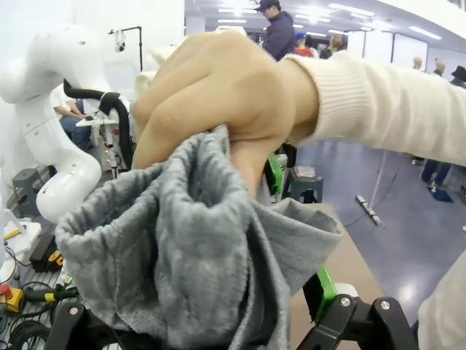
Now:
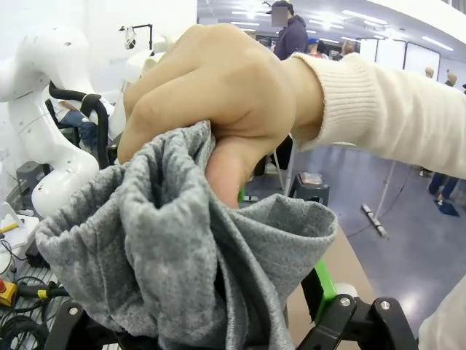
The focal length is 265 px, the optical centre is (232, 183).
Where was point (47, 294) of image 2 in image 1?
[55, 297]
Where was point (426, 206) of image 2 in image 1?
[419, 194]
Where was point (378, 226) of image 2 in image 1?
[373, 215]
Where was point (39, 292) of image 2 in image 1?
[47, 295]
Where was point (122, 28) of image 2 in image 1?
[112, 32]
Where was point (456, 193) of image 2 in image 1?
[449, 180]
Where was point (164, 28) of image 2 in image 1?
[152, 29]
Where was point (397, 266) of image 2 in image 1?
[393, 254]
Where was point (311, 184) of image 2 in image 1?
[305, 177]
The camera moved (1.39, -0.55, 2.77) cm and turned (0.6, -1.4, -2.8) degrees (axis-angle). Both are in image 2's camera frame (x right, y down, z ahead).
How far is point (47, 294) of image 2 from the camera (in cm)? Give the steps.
Match in image 1: (55, 297)
Lens distortion: too large to triangulate
Estimated depth: about 58.9 cm
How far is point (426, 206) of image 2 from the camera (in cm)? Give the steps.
Match in image 1: (419, 194)
Lens distortion: too large to triangulate
Estimated depth: about 250.3 cm
